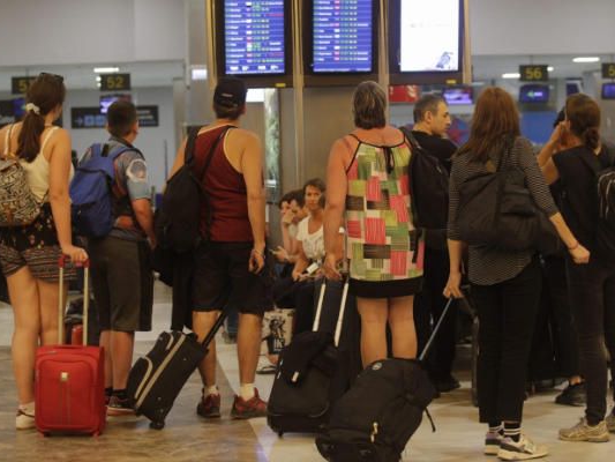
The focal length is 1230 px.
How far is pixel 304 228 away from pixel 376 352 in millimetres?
2618

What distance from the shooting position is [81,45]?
896 inches

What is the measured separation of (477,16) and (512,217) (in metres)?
20.1

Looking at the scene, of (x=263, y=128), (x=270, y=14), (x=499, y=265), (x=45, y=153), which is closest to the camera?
(x=499, y=265)

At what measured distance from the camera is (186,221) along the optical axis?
5.96 meters

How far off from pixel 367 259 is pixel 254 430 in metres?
1.05

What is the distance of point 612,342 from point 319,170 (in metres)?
3.76

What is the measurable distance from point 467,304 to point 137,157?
1.99m

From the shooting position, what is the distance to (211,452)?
5.42m

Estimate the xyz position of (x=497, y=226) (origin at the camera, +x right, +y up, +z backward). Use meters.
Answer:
(0.76, 0.02, -4.89)

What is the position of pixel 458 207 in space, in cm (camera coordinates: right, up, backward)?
(63, 10, -509)

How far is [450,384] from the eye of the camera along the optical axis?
6.77 metres

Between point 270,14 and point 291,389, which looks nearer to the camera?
point 291,389

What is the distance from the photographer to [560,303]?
6331 mm

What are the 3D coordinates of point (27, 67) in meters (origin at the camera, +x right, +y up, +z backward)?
(-5.46, 3.18, -23.97)

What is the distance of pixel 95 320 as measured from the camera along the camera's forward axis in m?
7.19

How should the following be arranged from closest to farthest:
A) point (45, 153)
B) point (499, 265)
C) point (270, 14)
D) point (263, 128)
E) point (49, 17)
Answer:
point (499, 265) → point (45, 153) → point (270, 14) → point (263, 128) → point (49, 17)

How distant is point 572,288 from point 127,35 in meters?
18.2

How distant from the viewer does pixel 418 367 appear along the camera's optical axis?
499cm

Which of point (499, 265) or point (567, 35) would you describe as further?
point (567, 35)

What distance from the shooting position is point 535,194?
16.4 ft

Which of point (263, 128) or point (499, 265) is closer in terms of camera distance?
point (499, 265)

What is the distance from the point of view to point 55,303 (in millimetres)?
6044
